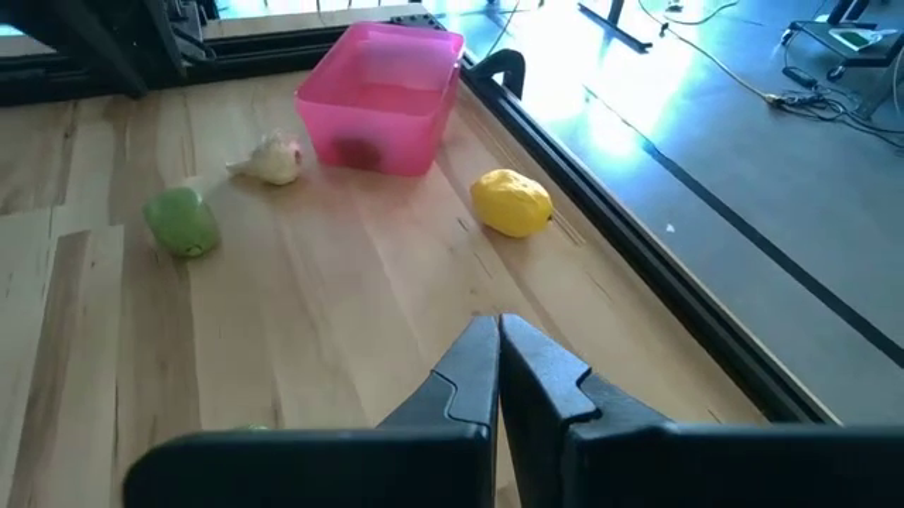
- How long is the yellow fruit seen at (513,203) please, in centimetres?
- around 6.5 centimetres
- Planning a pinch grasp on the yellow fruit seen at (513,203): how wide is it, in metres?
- It's about 0.046 metres across.
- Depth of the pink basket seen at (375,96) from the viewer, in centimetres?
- Estimated at 51.2 centimetres.
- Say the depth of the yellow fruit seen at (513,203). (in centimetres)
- 35.5 centimetres, roughly.
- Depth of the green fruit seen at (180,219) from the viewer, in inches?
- Roughly 12.8 inches from the viewpoint.
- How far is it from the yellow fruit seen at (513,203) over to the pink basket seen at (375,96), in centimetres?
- The distance is about 24.9 centimetres.
